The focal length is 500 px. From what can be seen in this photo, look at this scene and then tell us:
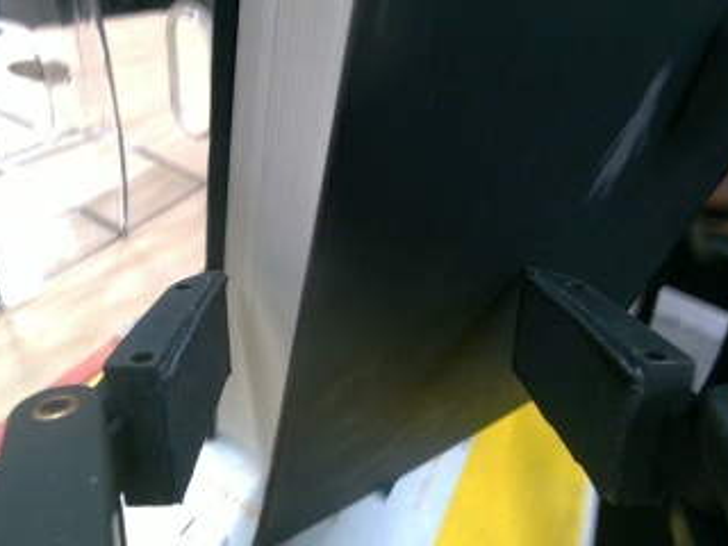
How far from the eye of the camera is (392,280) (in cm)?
8.1

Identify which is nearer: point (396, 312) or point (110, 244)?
point (396, 312)

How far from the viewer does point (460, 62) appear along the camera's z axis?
0.065 m

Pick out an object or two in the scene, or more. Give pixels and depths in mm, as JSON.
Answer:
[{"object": "cover", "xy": [481, 171], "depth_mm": 79}]

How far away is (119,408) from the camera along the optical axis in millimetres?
65

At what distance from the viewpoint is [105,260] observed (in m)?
0.270

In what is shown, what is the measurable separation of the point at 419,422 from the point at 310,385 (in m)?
0.048

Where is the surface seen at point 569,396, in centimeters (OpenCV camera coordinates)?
(3.2, 2.0, 8.1)

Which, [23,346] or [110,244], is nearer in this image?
[23,346]

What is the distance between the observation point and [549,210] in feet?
0.320

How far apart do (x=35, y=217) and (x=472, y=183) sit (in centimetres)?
29.5

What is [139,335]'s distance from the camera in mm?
72

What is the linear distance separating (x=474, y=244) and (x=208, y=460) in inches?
3.73

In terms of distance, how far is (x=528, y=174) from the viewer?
0.087 metres

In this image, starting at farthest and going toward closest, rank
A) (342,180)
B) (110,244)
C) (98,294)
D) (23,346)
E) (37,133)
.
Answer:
(37,133) → (110,244) → (98,294) → (23,346) → (342,180)

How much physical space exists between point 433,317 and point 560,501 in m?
0.109

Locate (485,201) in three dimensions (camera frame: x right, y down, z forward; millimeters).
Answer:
(20, -12, 84)

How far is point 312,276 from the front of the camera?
7.1cm
